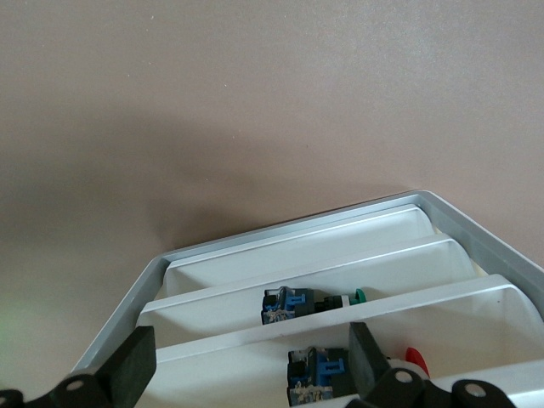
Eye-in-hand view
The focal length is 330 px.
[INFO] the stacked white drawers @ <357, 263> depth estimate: 0.25 m
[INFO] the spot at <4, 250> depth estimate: 0.36 m
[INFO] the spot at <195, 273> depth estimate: 0.32 m
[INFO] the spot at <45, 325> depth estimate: 0.39 m
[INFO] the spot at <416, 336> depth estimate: 0.18 m
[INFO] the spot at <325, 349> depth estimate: 0.19 m
